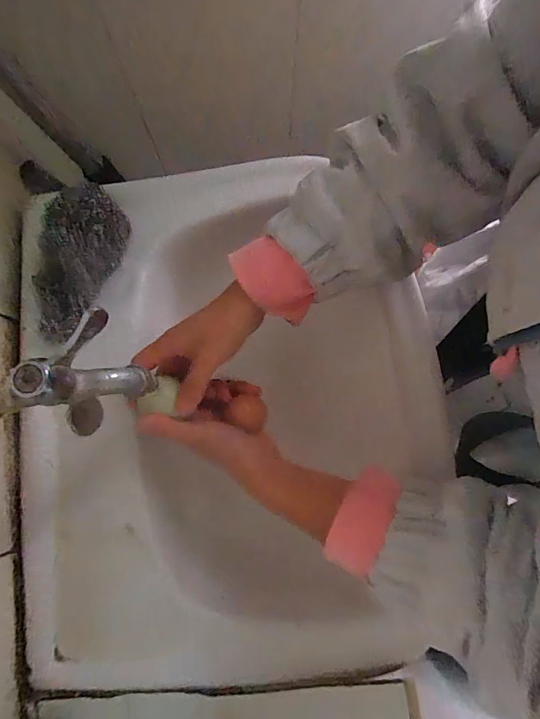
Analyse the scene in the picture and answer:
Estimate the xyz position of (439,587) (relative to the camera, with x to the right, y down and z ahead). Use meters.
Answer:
(0.098, 0.132, 0.222)

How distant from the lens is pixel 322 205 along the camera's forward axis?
0.917 feet

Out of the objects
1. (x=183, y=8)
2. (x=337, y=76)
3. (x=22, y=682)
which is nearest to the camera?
(x=22, y=682)

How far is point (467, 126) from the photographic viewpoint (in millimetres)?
232

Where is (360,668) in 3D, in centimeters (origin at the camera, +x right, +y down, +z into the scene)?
(7.3, 25.0, 31.0)

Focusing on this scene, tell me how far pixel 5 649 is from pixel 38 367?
248 mm

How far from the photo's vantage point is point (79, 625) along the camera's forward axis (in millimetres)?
319

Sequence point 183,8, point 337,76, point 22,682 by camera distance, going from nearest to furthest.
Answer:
point 22,682
point 183,8
point 337,76

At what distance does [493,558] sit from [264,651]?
0.208 meters

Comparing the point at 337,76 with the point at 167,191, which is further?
the point at 337,76

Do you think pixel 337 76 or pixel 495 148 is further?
pixel 337 76

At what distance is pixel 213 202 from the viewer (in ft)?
1.264

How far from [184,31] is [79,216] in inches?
9.65

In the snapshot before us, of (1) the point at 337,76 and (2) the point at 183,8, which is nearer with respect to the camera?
(2) the point at 183,8

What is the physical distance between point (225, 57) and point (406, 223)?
337 millimetres

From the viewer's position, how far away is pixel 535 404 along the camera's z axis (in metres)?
0.229

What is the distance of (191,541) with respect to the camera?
1.150 ft

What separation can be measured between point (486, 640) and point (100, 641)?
0.953 ft

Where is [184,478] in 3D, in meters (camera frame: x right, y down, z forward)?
(-0.081, 0.113, 0.365)

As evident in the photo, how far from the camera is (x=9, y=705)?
287mm

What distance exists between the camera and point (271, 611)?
1.089 ft

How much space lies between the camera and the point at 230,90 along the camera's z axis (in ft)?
1.596

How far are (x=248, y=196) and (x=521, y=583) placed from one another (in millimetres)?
376
